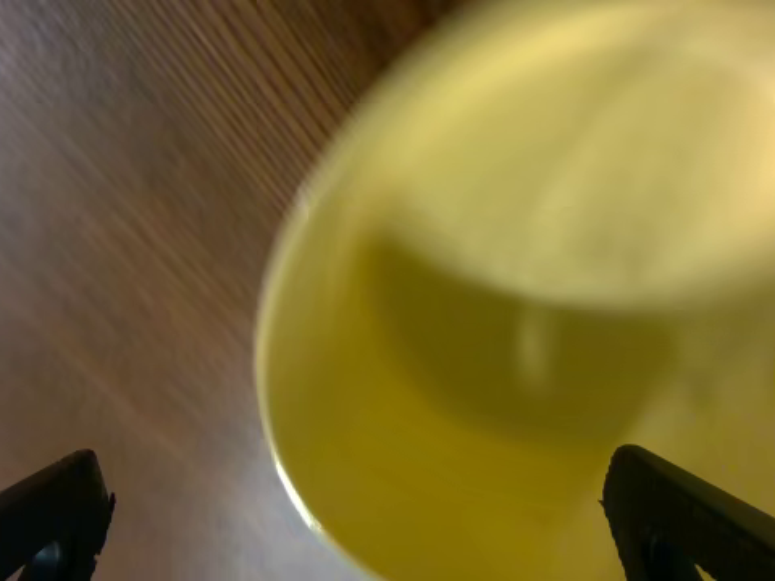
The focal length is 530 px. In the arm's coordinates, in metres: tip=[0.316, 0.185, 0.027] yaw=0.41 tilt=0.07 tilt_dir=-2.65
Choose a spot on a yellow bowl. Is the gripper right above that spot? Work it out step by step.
Yellow bowl: at (462, 380)
Spot straight below the gripper: (362, 427)
Offset right in the image ≈ 0.023 m
Offset up in the image ≈ -0.003 m
Image right, in the arm's axes = (cos(yaw), sin(yaw)) = (cos(0.41), sin(0.41)) = (0.917, 0.399)
Image up, in the arm's axes = (-sin(yaw), cos(yaw)) = (-0.399, 0.917)
Move = offset right × image right + offset up × image up = 0.023 × (0.917, 0.399) + (-0.003) × (-0.399, 0.917) = (0.022, 0.006) m
Target = tip + move = (0.316, 0.185) + (0.022, 0.006) = (0.338, 0.191) m
Length of the move = √(0.022² + 0.006²) = 0.023 m
Lined up (within 0.02 m)? 0.023 ≥ 0.02, so no
